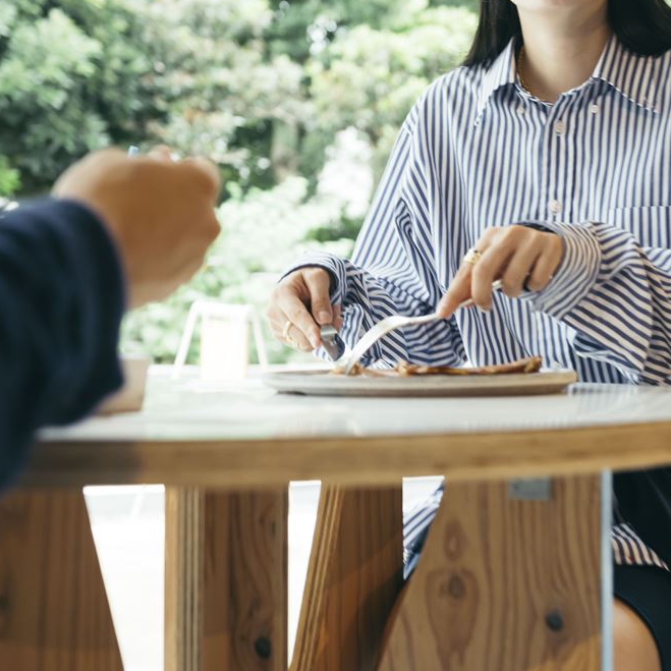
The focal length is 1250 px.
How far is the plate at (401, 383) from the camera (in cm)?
96.9
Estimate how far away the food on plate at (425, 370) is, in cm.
103.6
